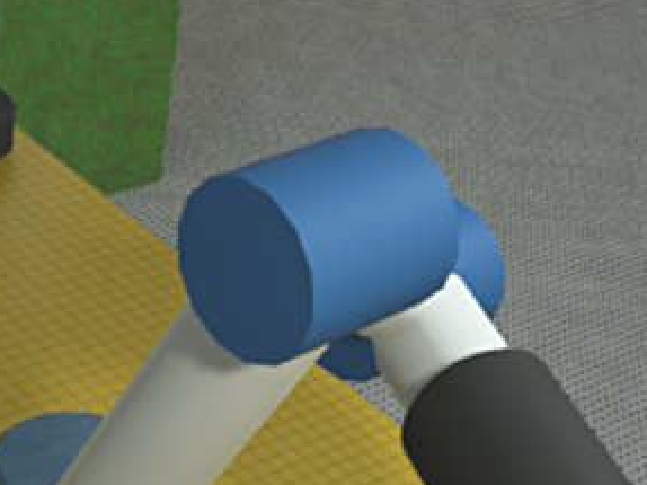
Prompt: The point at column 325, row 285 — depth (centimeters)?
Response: 48.9

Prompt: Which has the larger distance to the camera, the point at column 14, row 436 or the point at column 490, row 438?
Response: point at column 14, row 436

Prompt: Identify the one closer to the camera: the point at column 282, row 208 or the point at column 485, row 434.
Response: point at column 282, row 208

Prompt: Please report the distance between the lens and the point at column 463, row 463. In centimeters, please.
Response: 58.0

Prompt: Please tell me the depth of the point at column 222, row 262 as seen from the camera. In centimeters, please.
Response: 51.1

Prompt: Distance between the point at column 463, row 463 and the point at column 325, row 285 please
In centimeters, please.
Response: 11.9

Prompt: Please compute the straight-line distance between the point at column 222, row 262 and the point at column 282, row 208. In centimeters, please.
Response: 3.4

